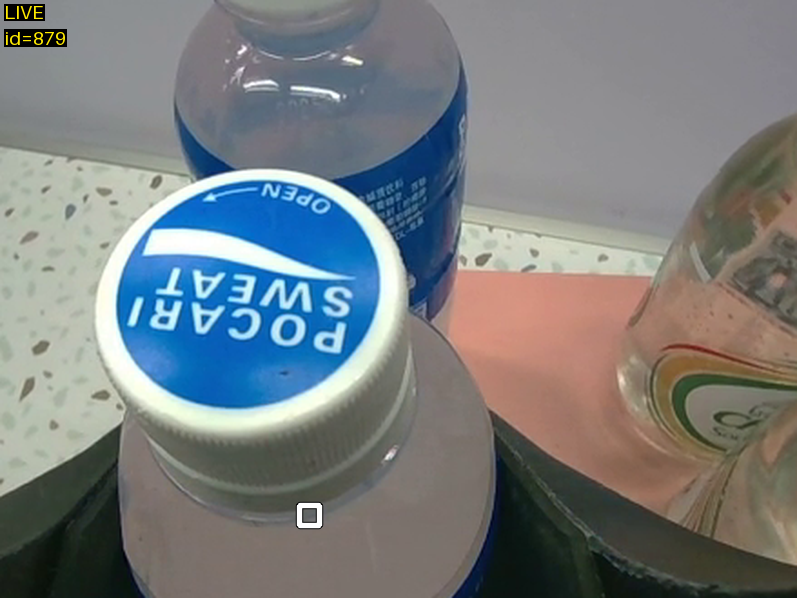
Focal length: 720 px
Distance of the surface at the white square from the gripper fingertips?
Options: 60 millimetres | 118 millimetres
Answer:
60 millimetres
